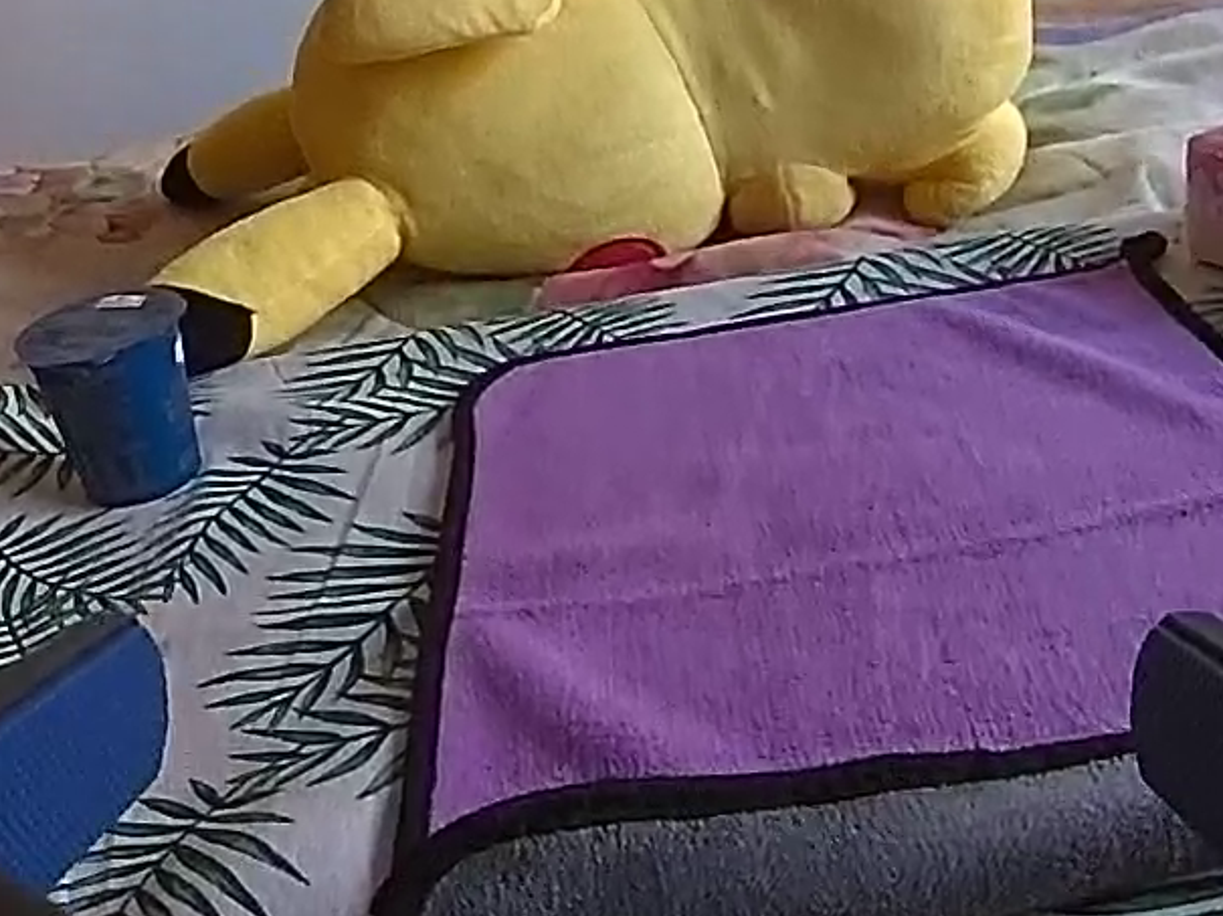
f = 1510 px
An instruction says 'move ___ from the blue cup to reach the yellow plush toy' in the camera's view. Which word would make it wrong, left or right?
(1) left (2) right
1
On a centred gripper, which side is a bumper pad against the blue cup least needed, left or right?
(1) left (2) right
2
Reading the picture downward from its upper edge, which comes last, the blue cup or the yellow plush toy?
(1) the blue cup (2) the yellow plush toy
1
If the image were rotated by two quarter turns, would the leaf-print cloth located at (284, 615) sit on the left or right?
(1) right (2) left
1
